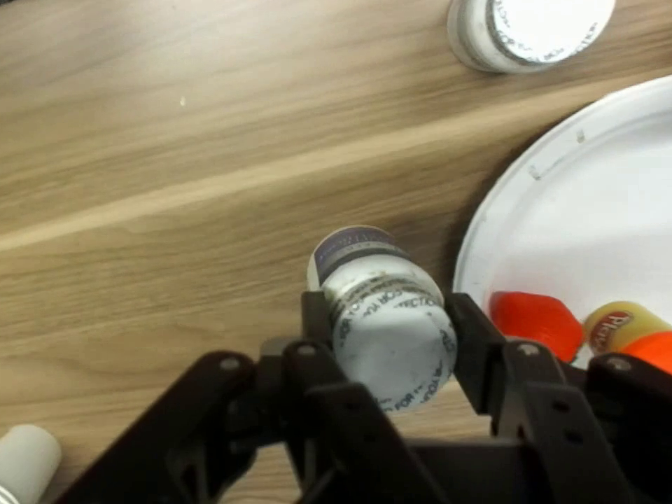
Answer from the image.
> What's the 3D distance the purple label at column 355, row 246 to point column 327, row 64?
About 0.124 m.
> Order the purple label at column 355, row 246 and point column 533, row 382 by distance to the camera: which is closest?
The closer one is point column 533, row 382.
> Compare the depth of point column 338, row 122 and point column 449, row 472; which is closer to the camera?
Point column 449, row 472 is closer.
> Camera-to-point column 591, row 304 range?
About 0.308 m from the camera.
